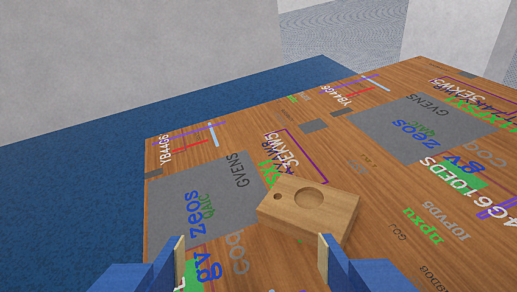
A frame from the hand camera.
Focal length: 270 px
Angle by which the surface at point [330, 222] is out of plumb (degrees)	90
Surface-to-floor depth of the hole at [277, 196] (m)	0.005
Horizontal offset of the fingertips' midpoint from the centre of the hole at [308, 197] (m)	0.070
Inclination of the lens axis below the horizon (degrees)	37
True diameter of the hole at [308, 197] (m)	0.022
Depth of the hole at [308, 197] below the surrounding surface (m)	0.004
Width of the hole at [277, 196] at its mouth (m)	0.007
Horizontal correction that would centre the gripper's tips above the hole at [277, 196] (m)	0.065
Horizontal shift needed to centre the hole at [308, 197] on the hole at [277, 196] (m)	0.024
